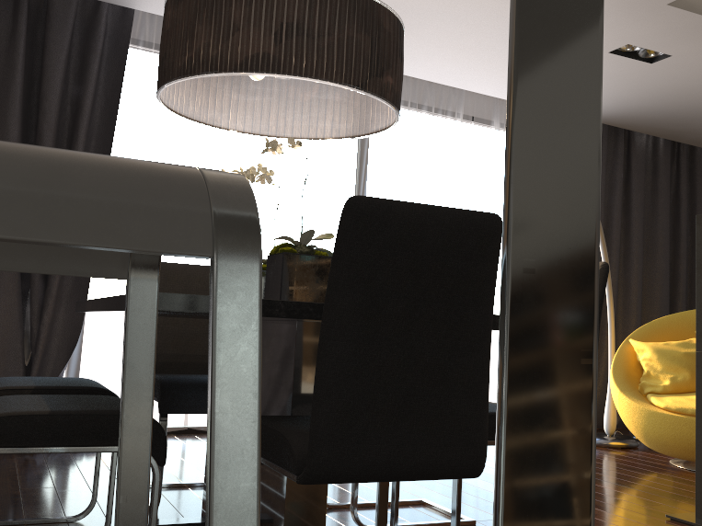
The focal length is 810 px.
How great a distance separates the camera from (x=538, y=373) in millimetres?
459

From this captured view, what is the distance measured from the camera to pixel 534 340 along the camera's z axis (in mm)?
459

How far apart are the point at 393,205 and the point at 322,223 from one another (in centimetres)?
417

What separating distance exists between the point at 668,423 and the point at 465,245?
341cm

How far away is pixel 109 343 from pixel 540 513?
4.90 meters

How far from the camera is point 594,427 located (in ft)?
1.55

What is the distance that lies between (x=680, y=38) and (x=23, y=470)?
13.6ft

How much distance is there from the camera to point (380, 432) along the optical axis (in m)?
1.62

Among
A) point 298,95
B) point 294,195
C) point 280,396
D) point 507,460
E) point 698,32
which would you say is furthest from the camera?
point 294,195

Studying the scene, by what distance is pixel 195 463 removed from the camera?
4208 millimetres

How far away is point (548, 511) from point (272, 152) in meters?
1.98

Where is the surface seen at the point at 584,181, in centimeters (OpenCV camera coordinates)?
(14, -5, 48)

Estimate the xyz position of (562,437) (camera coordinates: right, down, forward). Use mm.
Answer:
(122, 100, 464)

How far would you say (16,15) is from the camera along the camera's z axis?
184 inches

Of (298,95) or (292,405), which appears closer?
(292,405)

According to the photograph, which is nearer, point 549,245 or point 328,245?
point 549,245

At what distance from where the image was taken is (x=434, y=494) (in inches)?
143

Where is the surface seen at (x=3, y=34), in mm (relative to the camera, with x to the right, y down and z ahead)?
(-1962, -1296, 4664)

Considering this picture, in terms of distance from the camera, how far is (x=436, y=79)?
5.65m

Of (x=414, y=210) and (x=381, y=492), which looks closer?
(x=414, y=210)

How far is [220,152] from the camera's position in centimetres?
545

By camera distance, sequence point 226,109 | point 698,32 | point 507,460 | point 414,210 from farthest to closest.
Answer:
point 698,32
point 226,109
point 414,210
point 507,460

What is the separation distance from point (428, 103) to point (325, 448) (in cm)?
497
